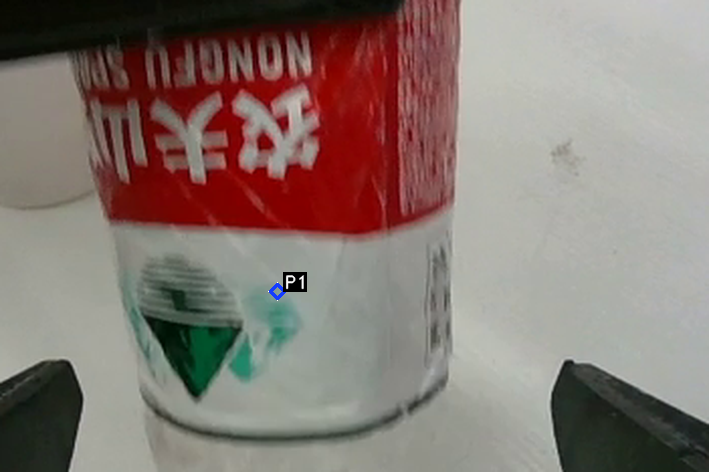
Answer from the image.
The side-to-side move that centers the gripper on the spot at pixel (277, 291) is 0.6cm left.
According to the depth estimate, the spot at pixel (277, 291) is 13.7cm from the camera.
